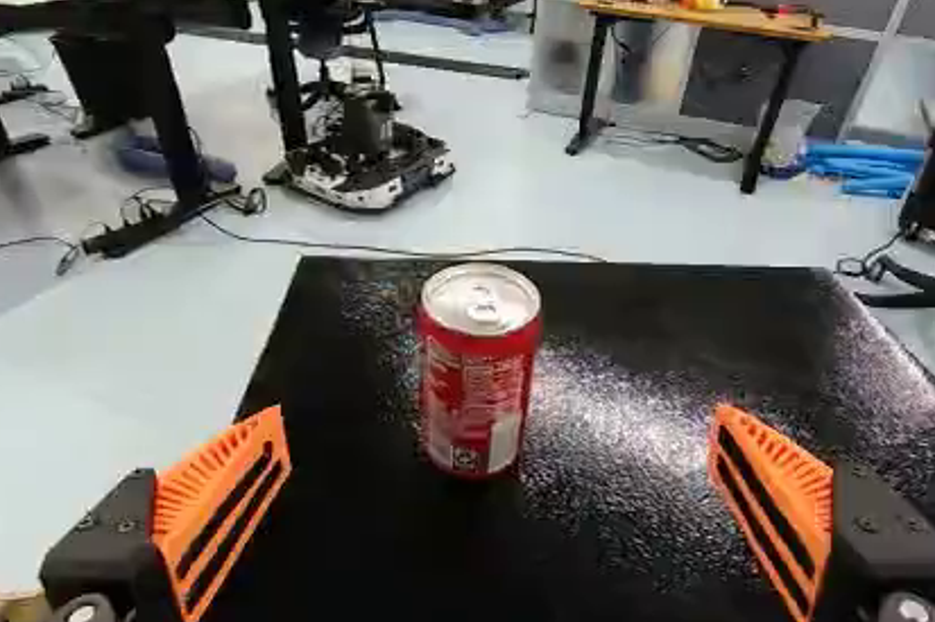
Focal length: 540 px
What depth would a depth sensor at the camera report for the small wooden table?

Around 2.26m.

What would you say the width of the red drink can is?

Around 0.06m.

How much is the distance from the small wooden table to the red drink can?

Around 2.52m.

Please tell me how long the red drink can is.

Around 0.12m.

